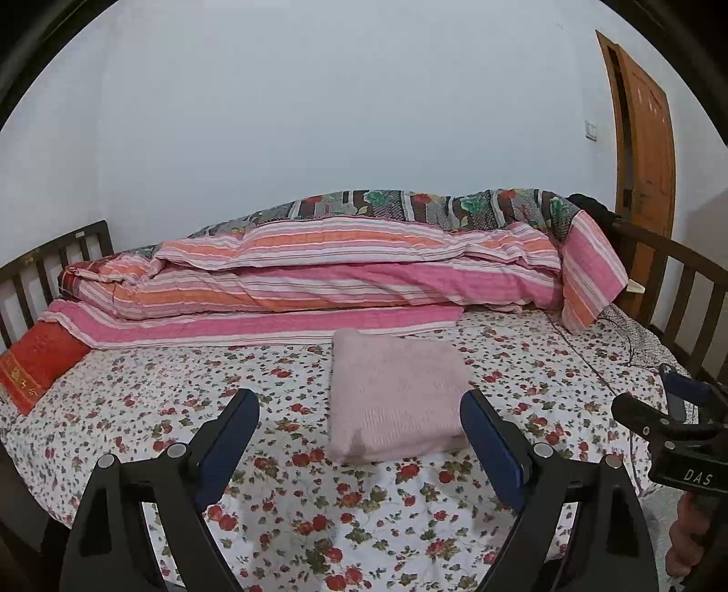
(1) I want to know how far the rolled quilt at (318, 273) is from the camera. Report lengths in centimetres. Just the number.
Solution: 61.2
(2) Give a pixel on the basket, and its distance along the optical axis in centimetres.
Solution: not in view
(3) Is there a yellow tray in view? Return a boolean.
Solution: false
(4) Does the floral bedsheet at (290, 515) sit beyond the 50 centimetres mark from the camera? Return a boolean.
Solution: false
(5) Quick sanity check: the surface at (299, 111) more than 50 centimetres out from the camera? Return a boolean.
Solution: true
